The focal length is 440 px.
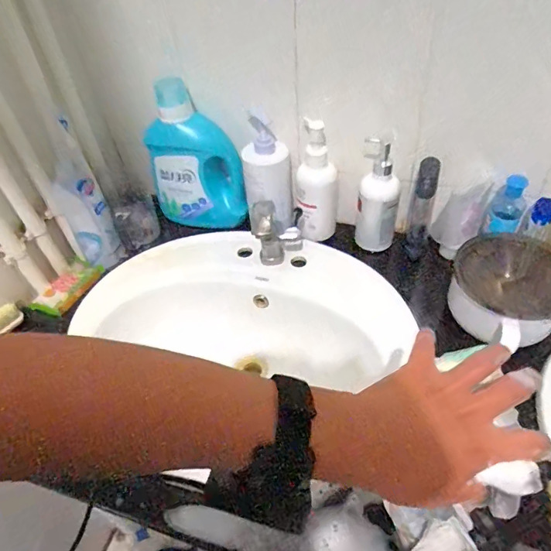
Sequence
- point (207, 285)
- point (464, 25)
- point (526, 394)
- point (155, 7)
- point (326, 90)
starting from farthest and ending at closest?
point (207, 285), point (326, 90), point (155, 7), point (464, 25), point (526, 394)

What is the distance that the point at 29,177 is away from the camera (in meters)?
0.70

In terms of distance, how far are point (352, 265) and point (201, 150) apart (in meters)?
0.32

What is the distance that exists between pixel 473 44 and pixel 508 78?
2.78 inches

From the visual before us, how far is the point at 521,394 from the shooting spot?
312mm

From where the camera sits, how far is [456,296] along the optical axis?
0.63 m

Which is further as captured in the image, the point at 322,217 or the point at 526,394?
the point at 322,217

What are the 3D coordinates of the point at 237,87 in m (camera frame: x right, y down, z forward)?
(-0.063, -0.314, 0.739)

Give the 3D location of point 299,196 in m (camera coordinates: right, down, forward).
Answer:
(0.042, -0.135, 0.759)

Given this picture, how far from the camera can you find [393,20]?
1.930 ft

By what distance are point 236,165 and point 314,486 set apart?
0.51 meters

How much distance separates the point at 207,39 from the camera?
67.8 cm

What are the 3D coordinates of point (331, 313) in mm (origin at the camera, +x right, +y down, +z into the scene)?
(94, 64, 741)

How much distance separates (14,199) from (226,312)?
1.262 ft

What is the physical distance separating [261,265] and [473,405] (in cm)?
50.1

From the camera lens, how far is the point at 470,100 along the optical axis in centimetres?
63.6

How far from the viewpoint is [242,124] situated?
2.525 ft

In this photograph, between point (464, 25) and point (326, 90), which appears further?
point (326, 90)

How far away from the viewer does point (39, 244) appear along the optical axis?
732 millimetres

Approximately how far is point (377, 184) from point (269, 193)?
184mm

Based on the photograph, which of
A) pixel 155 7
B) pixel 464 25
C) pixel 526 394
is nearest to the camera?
pixel 526 394

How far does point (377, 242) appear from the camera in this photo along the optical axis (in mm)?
773

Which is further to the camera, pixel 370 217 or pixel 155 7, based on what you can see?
pixel 370 217
